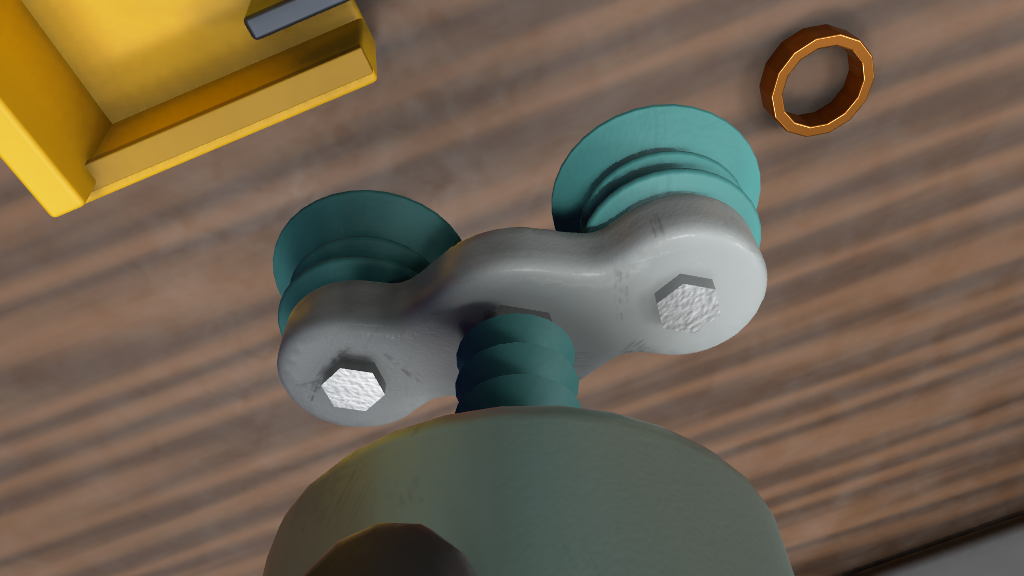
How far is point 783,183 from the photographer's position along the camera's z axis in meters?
0.586

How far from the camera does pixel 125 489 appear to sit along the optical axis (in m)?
0.658

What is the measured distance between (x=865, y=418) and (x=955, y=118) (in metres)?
0.295

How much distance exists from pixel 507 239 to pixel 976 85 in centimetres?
57.1

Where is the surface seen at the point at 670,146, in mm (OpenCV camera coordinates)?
(23, -21, 120)

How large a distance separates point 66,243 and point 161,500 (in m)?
0.249

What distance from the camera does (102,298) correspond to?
55.4cm

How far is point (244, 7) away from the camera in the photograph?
1.487ft

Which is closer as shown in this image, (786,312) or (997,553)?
(786,312)

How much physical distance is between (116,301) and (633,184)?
1.737ft

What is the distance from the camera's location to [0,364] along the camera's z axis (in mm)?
572

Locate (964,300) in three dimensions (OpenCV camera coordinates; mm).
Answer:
(377, 10, 681)

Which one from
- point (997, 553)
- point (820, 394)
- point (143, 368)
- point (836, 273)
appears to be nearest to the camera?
point (143, 368)

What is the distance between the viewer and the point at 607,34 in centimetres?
50.2

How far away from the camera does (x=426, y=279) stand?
11.4cm

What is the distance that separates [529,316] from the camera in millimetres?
106

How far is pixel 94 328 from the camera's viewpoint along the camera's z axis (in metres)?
0.567

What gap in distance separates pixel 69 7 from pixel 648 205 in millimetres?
440

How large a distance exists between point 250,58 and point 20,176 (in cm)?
13.7

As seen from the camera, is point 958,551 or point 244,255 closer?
point 244,255

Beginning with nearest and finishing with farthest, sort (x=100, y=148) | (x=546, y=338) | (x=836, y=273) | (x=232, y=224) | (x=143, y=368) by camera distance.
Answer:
(x=546, y=338) < (x=100, y=148) < (x=232, y=224) < (x=143, y=368) < (x=836, y=273)

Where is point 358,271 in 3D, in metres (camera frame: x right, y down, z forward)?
(-0.022, -0.002, 0.119)
